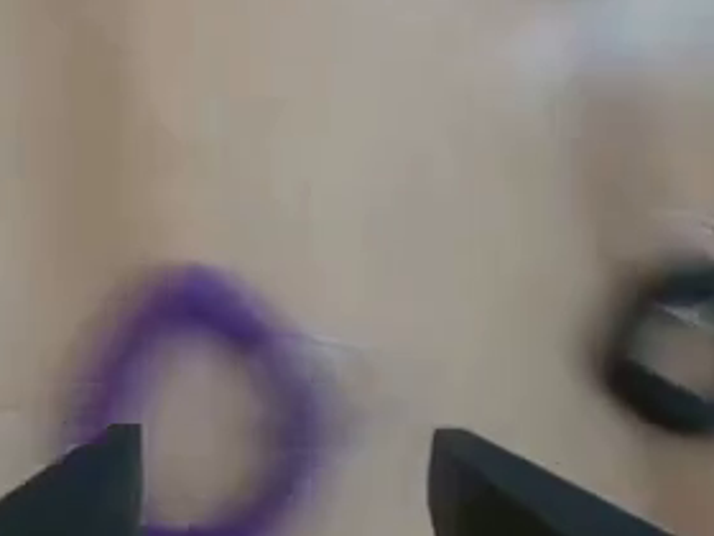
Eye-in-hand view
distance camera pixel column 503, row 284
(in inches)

7.5

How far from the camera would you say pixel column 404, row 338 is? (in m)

0.173

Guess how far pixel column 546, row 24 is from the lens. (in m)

0.221

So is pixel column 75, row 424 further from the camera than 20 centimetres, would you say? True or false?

False.

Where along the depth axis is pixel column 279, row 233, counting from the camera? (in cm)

16.6

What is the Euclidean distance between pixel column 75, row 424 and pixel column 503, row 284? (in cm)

9.9

